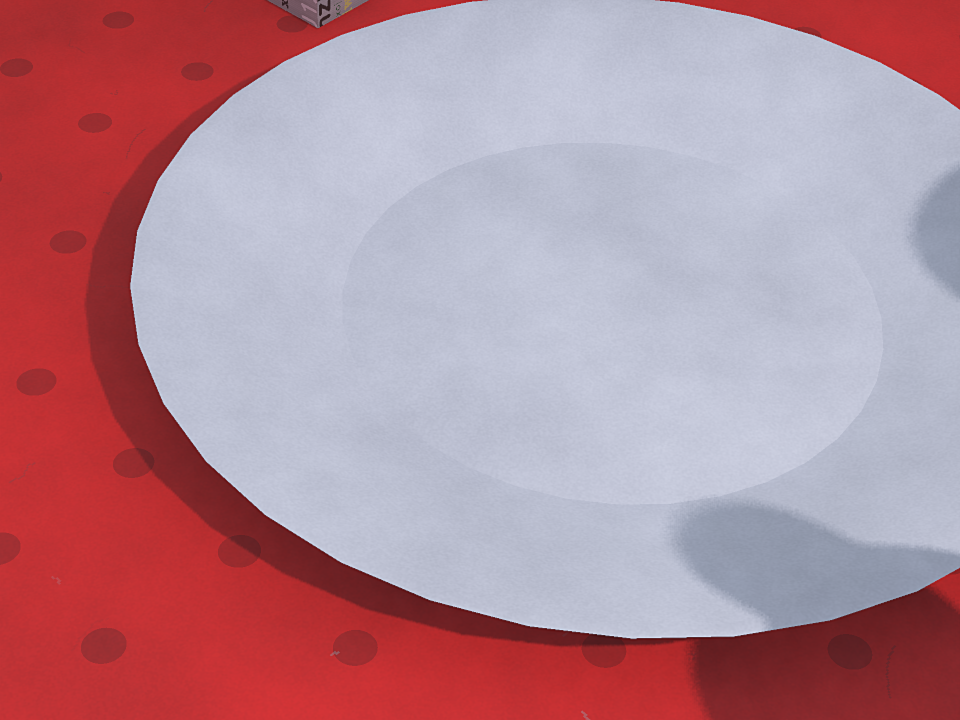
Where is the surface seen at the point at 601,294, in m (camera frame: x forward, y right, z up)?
(0.462, 0.031, 0.017)

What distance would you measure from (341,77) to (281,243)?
0.215 feet

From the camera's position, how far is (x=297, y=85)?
499 mm

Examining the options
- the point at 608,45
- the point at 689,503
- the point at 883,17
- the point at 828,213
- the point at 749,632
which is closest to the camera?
the point at 749,632

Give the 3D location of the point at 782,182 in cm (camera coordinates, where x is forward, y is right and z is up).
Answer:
(49.7, 8.3, 4.8)

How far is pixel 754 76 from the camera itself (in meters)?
0.517

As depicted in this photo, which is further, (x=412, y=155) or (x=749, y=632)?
(x=412, y=155)

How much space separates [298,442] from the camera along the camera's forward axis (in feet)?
1.335

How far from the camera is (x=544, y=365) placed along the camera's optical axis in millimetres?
442

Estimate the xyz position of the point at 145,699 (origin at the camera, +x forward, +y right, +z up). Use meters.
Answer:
(0.371, -0.068, -0.069)

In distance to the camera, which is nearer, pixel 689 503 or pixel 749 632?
pixel 749 632

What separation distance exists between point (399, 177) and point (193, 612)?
15.1 centimetres

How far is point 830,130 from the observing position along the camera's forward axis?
50.3 cm

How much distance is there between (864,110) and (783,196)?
36 millimetres

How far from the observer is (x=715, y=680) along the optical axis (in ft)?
1.248

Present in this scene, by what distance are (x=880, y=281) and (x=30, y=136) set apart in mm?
235

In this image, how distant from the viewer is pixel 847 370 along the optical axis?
445 mm

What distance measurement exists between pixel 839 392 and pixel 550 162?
11.1 cm

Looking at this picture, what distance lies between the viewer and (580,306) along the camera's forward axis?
45.8 centimetres

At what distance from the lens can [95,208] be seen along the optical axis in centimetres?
48.5

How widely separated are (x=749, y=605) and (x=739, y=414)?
71 millimetres

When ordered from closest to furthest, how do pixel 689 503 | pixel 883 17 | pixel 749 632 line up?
pixel 749 632 < pixel 689 503 < pixel 883 17
